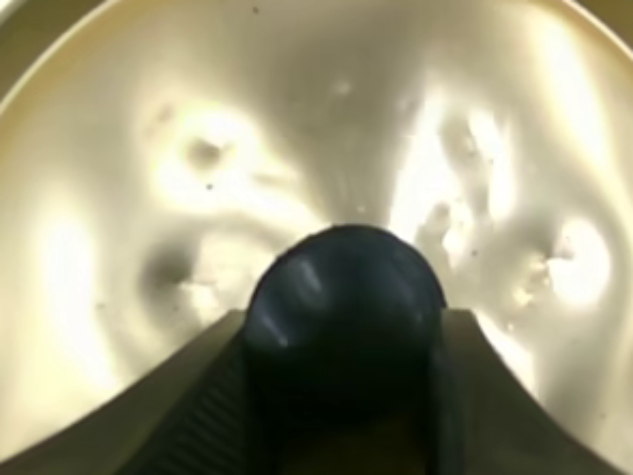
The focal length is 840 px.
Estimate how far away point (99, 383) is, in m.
0.130
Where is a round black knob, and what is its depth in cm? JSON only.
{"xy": [342, 327], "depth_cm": 11.0}
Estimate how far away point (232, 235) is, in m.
0.137
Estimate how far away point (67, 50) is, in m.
0.143
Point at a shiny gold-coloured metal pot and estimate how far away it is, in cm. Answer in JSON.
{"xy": [249, 33], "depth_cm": 14.5}
